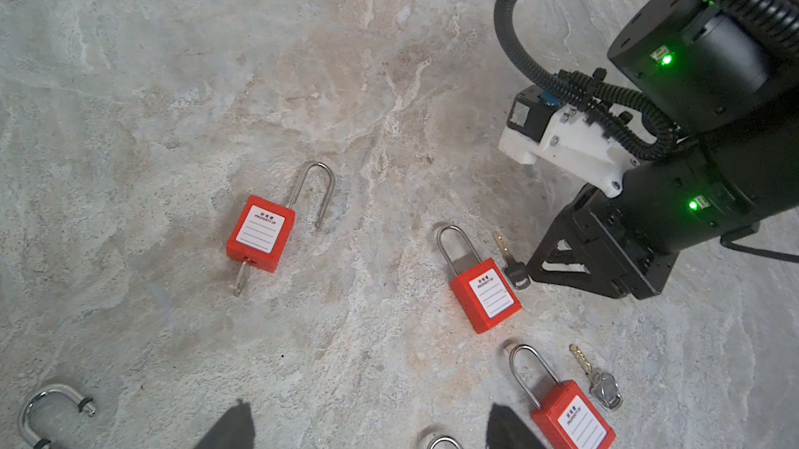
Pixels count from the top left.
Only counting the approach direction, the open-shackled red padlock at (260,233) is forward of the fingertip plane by 19.7 cm.
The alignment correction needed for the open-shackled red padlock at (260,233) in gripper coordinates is 7.7 cm to the left and 7.0 cm down.
